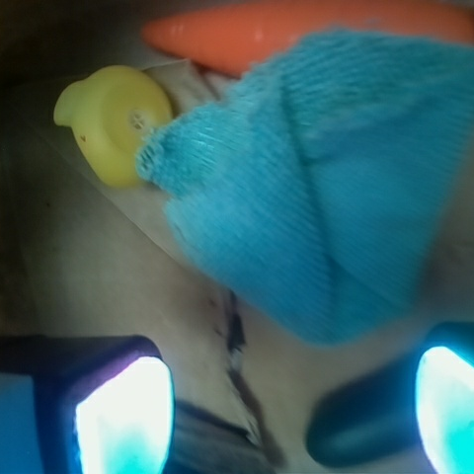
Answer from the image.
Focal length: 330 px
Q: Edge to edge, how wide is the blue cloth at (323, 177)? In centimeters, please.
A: A grasp on the blue cloth at (323, 177) requires a jaw opening of about 6.9 cm.
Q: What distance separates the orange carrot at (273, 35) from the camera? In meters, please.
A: Seen from the camera, the orange carrot at (273, 35) lies at a depth of 0.081 m.
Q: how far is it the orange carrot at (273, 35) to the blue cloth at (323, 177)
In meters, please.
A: The blue cloth at (323, 177) lies at a distance from the orange carrot at (273, 35) of about 0.039 m.
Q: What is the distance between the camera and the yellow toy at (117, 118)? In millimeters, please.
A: From the viewpoint of this photo, the yellow toy at (117, 118) is 83 mm away.
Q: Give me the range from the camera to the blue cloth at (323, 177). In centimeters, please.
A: The blue cloth at (323, 177) has a depth from the camera of 9.0 cm.
